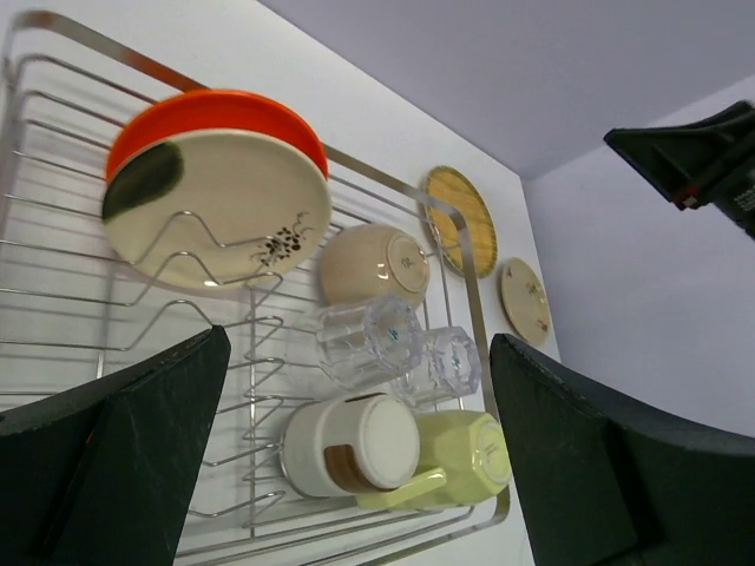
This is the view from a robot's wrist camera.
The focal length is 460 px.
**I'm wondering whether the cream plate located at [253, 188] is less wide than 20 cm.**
Yes.

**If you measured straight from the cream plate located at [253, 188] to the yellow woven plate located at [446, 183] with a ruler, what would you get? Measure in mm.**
roughly 441 mm

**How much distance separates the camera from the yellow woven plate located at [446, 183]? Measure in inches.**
About 27.6 in from the camera.

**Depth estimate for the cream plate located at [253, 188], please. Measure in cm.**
The cream plate located at [253, 188] sits about 31.5 cm away.

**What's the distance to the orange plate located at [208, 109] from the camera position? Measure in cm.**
About 27.5 cm from the camera.

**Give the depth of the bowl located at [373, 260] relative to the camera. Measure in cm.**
42.1 cm from the camera.

